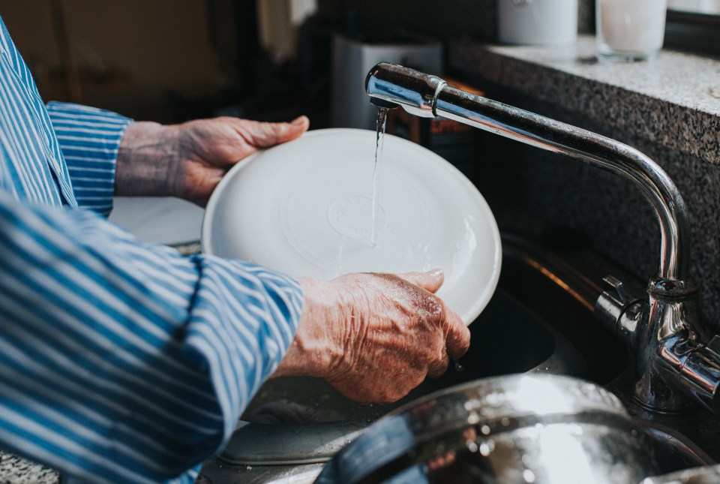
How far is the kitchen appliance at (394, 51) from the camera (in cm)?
145.2
